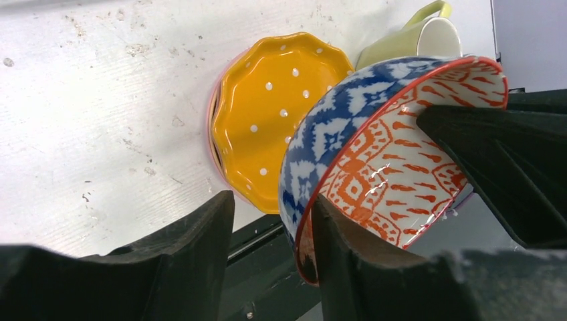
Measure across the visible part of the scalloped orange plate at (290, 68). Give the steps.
True size ≈ 17.5 cm
Edge pixels: (230, 184), (308, 33)
Size in pixels = √((308 − 230)² + (184 − 33)²) = 170 px
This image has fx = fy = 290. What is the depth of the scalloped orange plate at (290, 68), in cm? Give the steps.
Depth = focal length × true size ÷ size in pixels = 290 × 17.5 ÷ 170 = 29.9 cm
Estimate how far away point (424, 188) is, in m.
0.17
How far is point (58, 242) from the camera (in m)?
0.27
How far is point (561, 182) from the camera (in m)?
0.12
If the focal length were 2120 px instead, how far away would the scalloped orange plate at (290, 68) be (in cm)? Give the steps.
Depth = focal length × true size ÷ size in pixels = 2120 × 17.5 ÷ 170 = 218.2 cm
